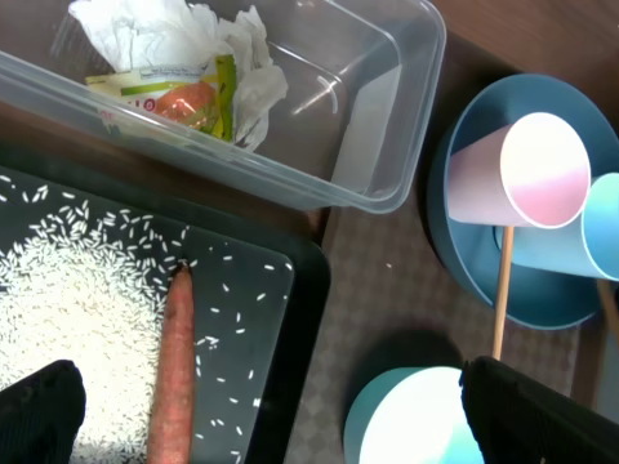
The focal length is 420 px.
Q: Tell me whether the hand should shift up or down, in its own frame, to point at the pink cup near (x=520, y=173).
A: In the tool frame, pointing straight at the pink cup near (x=520, y=173) requires the gripper to move down.
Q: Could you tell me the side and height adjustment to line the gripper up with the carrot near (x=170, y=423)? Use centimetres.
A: Move 5.9 centimeters left and 14.1 centimeters down.
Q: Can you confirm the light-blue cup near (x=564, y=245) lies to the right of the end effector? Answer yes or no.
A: yes
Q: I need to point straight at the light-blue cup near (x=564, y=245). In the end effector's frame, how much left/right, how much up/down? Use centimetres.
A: Move the gripper 21.3 centimeters right and 6.8 centimeters down.
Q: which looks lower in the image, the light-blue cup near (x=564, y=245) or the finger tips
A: The finger tips are lower in the image.
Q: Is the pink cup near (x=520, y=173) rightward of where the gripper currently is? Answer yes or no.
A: yes
